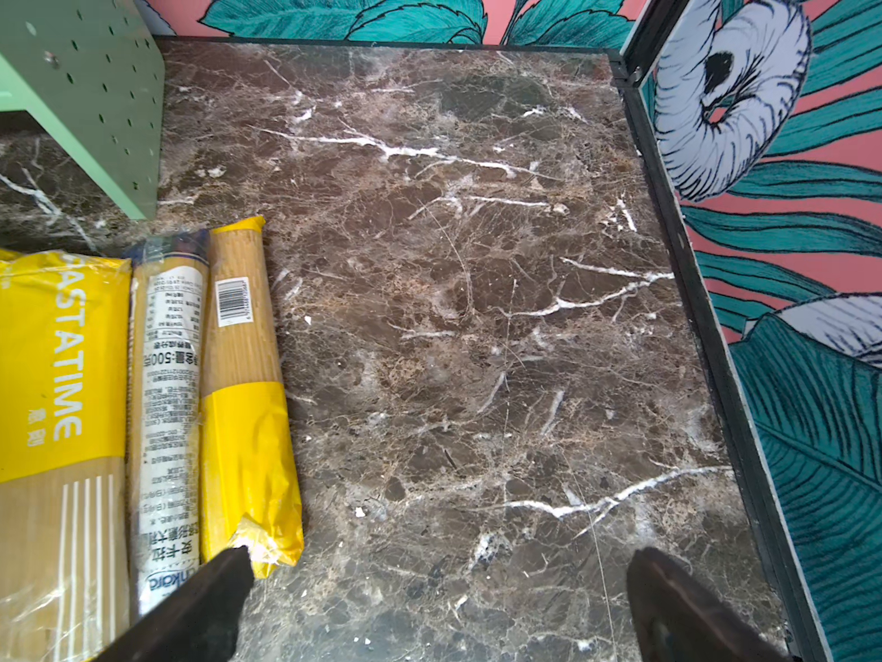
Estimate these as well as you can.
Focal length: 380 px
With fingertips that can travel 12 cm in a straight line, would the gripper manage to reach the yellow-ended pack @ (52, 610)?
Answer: no
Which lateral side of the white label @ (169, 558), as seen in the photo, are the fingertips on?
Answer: right
